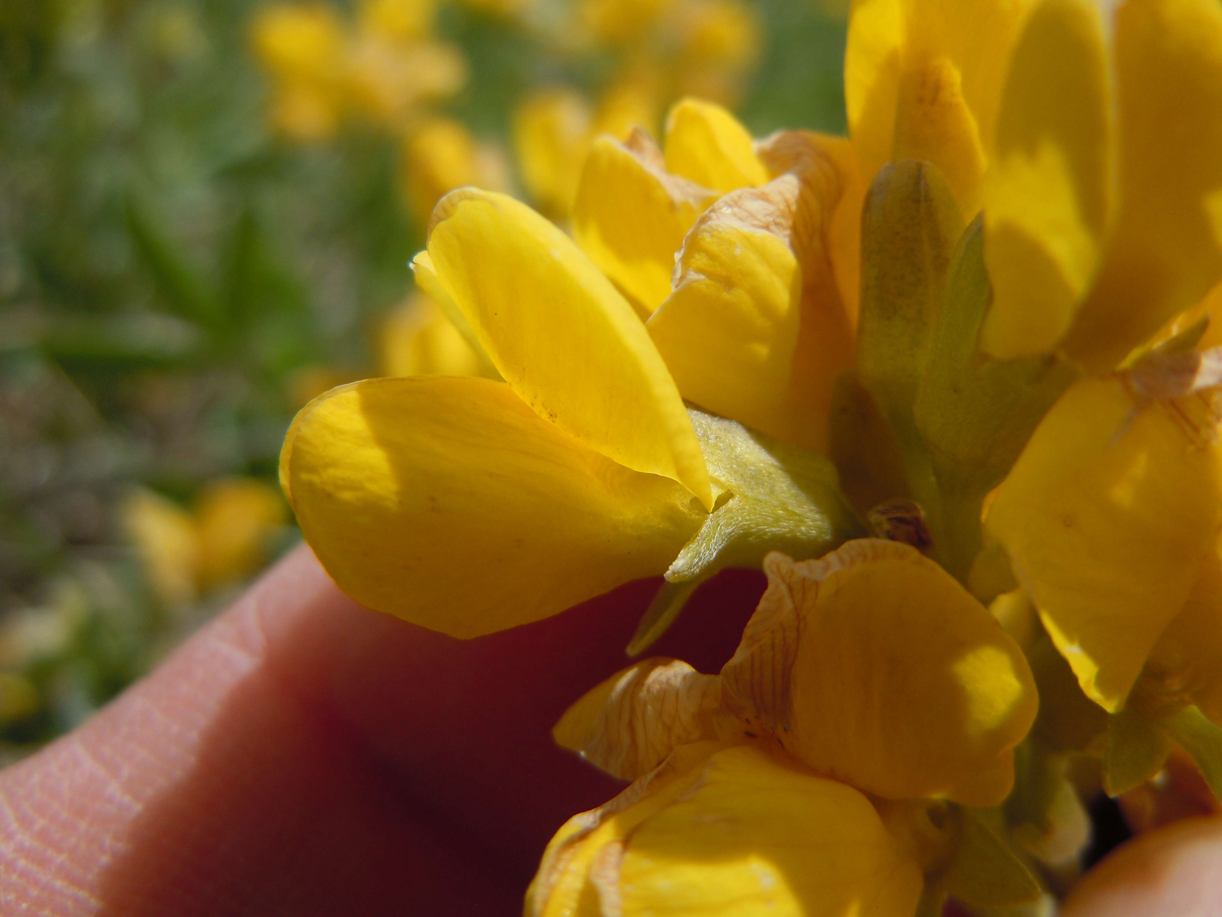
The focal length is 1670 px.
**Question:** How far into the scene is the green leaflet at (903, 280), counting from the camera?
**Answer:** Its depth is about 4.1 centimeters.

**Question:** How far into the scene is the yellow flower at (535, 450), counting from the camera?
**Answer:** Its depth is about 4.1 centimeters.

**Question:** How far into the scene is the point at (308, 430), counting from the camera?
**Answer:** Its depth is about 4.0 centimeters.

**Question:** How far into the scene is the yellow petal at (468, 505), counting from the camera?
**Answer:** Its depth is about 4.0 centimeters.

